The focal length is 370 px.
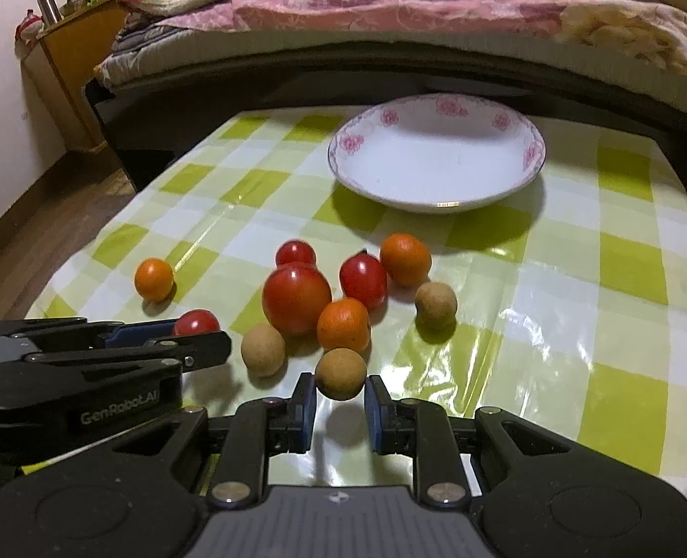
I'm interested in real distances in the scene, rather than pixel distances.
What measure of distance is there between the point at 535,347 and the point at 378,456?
4.18 inches

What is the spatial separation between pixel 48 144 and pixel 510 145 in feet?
5.797

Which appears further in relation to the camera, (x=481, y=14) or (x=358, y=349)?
(x=481, y=14)

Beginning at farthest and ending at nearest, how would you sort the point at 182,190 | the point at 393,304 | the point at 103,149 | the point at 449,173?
the point at 103,149 > the point at 182,190 > the point at 449,173 > the point at 393,304

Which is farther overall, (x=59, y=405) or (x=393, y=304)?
(x=393, y=304)

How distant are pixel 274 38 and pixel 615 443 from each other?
0.518 m

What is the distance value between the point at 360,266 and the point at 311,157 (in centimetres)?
19.0

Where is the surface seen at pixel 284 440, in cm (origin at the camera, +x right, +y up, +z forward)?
(-1.6, -4.4, 9.2)

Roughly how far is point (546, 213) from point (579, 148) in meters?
0.104

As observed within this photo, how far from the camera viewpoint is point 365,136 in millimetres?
333

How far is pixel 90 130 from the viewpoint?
0.984 meters

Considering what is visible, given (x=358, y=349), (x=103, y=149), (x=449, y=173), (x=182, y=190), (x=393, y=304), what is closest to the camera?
(x=358, y=349)

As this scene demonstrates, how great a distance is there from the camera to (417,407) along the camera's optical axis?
9.8cm

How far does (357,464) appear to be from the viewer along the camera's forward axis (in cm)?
16.6

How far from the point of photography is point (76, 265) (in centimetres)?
32.8

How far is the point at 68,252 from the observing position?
1.312 feet

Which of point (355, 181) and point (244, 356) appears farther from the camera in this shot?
point (355, 181)

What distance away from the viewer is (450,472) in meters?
0.062

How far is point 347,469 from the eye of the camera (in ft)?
0.540

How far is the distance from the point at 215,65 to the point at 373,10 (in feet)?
1.015

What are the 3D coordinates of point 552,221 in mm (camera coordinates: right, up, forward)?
(157, 45, 242)

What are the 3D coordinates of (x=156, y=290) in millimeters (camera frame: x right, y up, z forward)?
(-144, -8, 257)

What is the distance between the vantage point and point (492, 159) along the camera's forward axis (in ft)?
0.951
